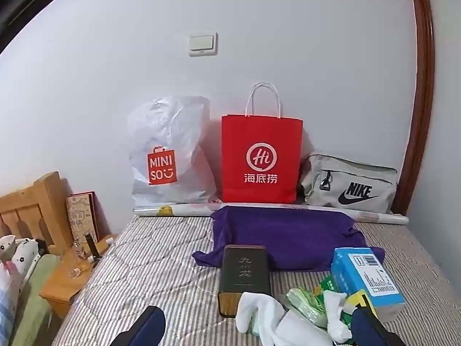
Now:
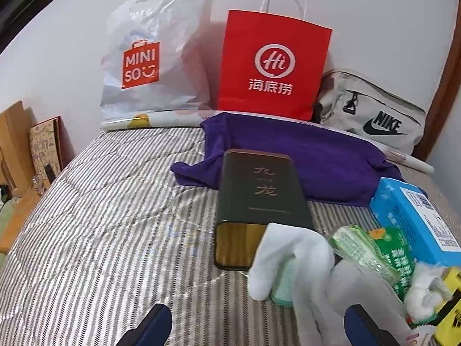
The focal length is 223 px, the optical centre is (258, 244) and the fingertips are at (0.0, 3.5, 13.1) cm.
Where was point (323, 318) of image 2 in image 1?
[276, 342]
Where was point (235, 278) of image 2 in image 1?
[231, 321]
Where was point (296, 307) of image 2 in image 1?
[261, 336]
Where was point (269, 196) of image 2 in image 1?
[246, 276]
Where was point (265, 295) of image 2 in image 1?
[245, 330]
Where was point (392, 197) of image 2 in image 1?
[341, 262]
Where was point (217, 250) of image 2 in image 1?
[221, 306]
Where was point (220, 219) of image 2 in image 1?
[220, 291]
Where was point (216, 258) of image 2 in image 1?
[221, 311]
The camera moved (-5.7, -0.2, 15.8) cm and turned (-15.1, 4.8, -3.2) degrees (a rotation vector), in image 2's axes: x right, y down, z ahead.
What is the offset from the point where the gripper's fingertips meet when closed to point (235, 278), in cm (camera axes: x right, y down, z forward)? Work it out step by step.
Match in image 1: (231, 321)
Lens distortion: too large to triangulate
Estimated depth ≈ 20.1 cm
Right of the camera = (x - centre x) · depth / focal length = (235 - 258) · 20.1 / 223 = -2.1 cm
Down from the camera = (y - centre y) · depth / focal length = (278 - 244) · 20.1 / 223 = 3.1 cm
From the fingertips = (right, down, depth) - fingertips = (-2.1, 3.1, 20.1) - (0.0, 3.5, 13.1) = (-2.1, -0.4, 7.0) cm
Would the fingertips close on that exact spot? no
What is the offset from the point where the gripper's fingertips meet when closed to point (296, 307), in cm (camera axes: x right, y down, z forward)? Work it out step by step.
Match in image 1: (261, 336)
Lens distortion: small
Corrected for the turn = (261, 336) rotated by (15.1, -4.8, 3.2) degrees = (239, 272)
Shift in x = 239 - 296 = -57 px
Pixels from centre = 239 - 258 = -19 px
Depth = (focal length · move right - pixels from centre · move ahead) / shift = (223 · (-5.7) - (-19) · 15.8) / (-57) = (-1271.1 - (-300.2)) / (-57) = -970.9 / (-57) = 17.0 cm
Right of the camera ≈ 3.0 cm
Down from the camera ≈ 5.0 cm
From the fingertips = (right, down, depth) - fingertips = (3.0, 5.0, 17.0) - (0.0, 3.5, 13.1) = (3.0, 1.5, 3.9) cm
Would the fingertips close on that exact spot? no
